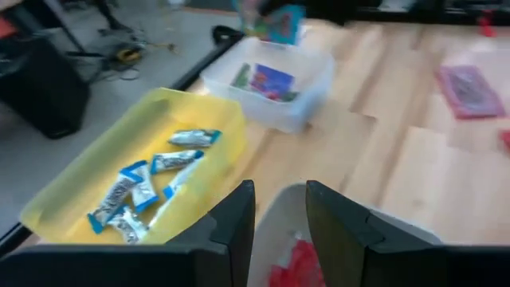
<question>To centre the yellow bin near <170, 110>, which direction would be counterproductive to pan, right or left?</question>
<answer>right</answer>
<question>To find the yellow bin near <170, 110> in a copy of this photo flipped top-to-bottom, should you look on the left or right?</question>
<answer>left</answer>
